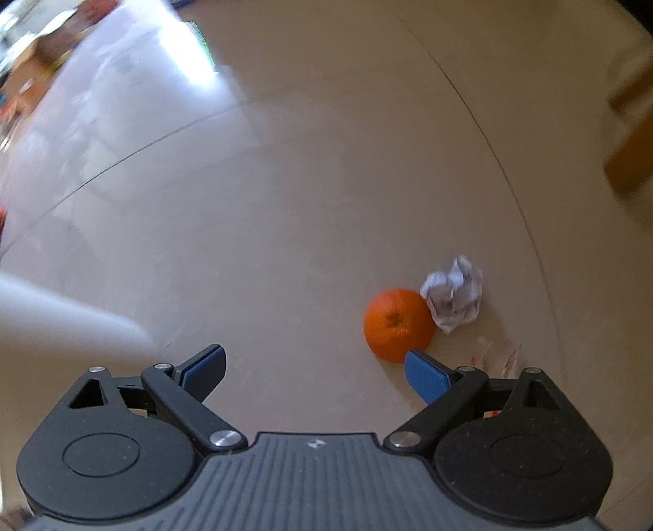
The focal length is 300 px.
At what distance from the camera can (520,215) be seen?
29.8 centimetres

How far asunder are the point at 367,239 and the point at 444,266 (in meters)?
0.090

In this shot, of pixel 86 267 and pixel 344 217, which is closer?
pixel 344 217

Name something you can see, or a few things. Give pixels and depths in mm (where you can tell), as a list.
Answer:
- orange (398,324): 294 mm
- crumpled paper ball (456,293): 284 mm
- clear wrapper (497,354)

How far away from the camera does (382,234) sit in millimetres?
332

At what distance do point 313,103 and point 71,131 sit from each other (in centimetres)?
67.5

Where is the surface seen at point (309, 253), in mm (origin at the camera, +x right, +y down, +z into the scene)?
(-2, -32, 346)

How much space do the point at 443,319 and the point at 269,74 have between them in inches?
17.39

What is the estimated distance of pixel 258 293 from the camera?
1.151 ft

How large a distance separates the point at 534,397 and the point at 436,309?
0.734ft

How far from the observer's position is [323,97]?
1.261 ft

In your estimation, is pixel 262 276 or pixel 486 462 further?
pixel 262 276

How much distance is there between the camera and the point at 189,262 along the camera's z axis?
0.378m

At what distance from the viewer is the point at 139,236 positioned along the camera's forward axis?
1.327 feet

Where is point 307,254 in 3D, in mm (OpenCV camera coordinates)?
(-4, -31, 346)

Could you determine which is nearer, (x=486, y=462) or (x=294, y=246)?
(x=486, y=462)

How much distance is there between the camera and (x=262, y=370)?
1.096 feet

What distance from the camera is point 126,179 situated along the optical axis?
0.436 metres
